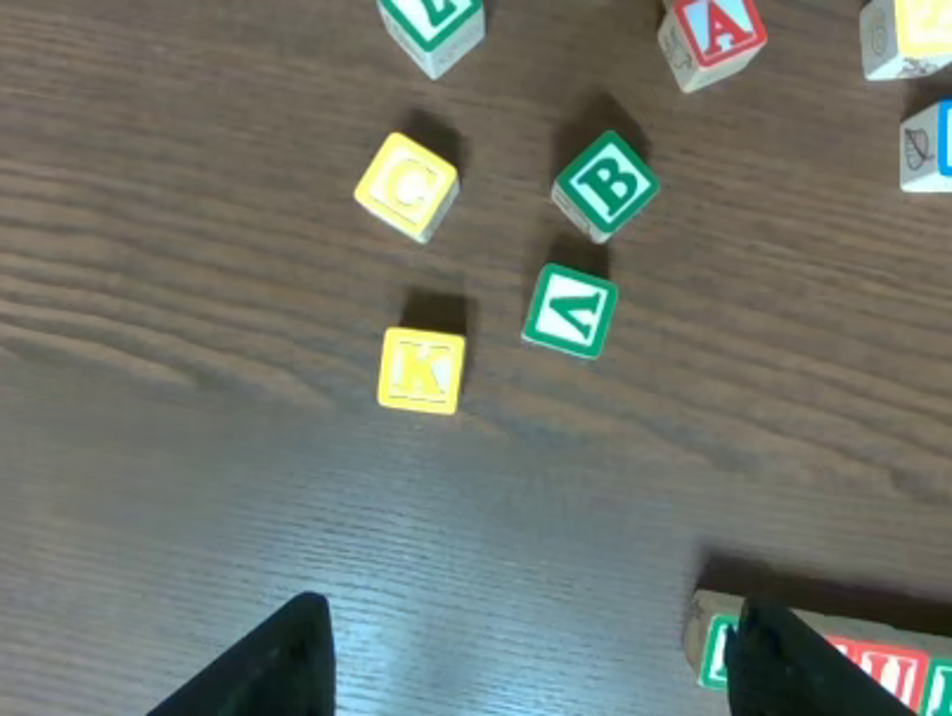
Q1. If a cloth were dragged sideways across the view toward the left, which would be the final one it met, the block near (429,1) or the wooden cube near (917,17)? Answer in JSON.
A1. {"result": "the block"}

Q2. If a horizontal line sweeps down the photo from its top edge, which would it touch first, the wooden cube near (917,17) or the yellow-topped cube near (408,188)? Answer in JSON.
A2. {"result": "the wooden cube"}

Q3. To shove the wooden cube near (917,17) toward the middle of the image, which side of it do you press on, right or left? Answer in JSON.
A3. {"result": "right"}

